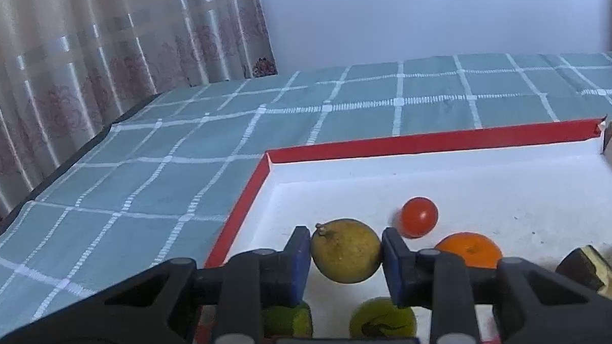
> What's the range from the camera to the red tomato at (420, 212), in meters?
0.249 m
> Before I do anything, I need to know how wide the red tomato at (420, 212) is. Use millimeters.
25 mm
